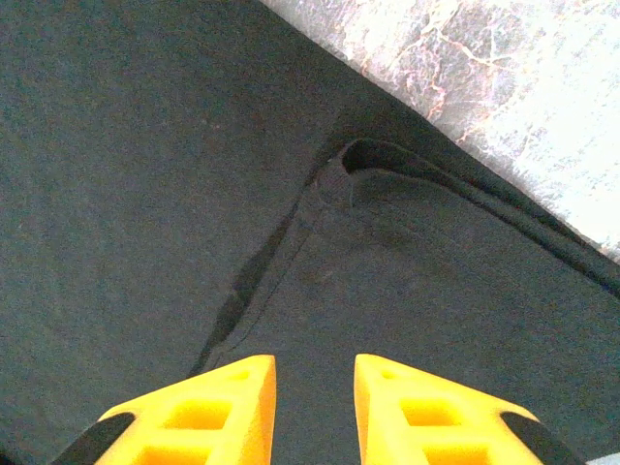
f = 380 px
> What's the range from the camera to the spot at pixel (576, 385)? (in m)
0.136 metres
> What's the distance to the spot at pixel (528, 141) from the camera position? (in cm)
11.1 centimetres
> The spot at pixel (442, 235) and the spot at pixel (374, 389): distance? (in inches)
2.9 inches
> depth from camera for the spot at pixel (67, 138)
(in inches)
6.6 inches
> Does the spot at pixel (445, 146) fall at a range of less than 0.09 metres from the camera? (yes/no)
no
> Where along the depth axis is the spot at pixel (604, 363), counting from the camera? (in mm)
130 millimetres
